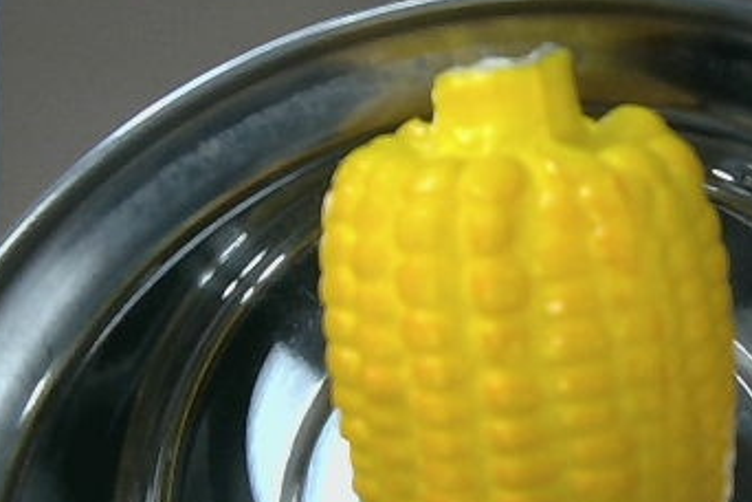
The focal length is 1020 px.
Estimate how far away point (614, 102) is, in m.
0.168
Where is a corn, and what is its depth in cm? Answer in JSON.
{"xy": [528, 289], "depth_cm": 12.1}
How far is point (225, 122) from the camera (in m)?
0.164
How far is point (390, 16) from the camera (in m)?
0.158
